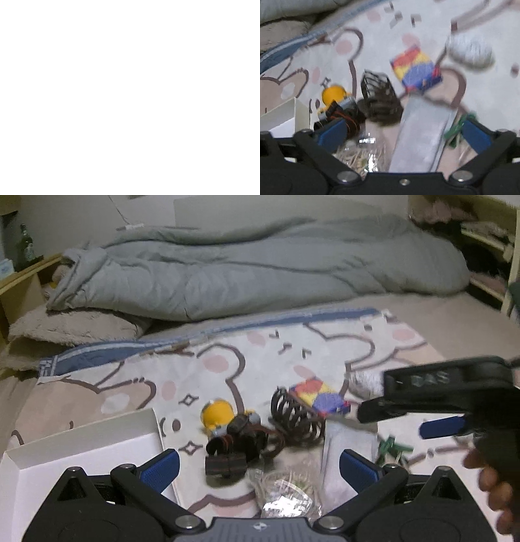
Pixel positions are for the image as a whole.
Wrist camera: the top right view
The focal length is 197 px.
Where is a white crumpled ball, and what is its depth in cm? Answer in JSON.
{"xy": [471, 50], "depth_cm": 28.0}
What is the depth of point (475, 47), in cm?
27.8
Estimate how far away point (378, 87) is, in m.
0.301
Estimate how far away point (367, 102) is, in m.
0.276
